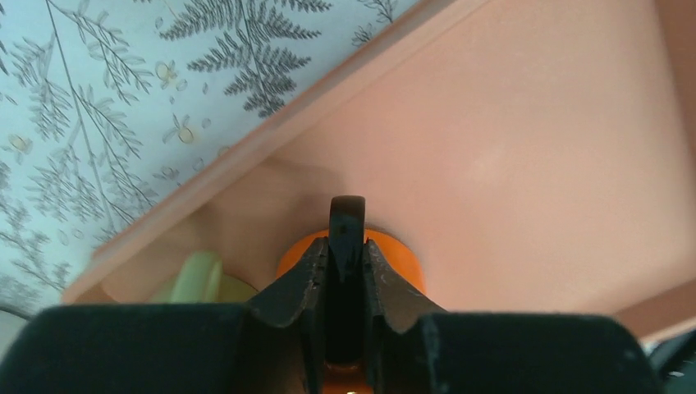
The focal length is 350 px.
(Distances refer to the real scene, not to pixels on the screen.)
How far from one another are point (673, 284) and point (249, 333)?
10.75 inches

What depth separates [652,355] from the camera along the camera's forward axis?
10.66 inches

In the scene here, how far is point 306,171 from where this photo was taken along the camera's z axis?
0.610 ft

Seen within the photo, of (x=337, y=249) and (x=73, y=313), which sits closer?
(x=73, y=313)

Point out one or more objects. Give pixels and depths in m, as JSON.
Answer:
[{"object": "tray", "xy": [509, 164], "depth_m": 0.182}, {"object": "black handle", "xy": [348, 215], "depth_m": 0.141}]

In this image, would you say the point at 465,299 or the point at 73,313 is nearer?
the point at 73,313

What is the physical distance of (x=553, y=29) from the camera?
0.152 meters

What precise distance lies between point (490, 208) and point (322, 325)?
0.131 m

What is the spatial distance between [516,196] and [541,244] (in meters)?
0.037

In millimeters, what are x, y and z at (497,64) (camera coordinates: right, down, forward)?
(67, -62, 159)

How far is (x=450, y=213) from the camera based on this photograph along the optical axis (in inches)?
7.72

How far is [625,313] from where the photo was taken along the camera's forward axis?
8.66 inches

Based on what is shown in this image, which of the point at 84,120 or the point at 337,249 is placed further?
the point at 84,120

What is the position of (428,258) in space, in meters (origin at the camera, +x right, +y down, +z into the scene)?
(0.047, 0.034, 0.210)

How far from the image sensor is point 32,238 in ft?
0.747

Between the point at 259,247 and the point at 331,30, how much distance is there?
0.408 ft

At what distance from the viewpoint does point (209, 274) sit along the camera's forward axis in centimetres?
16.8

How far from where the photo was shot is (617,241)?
201mm
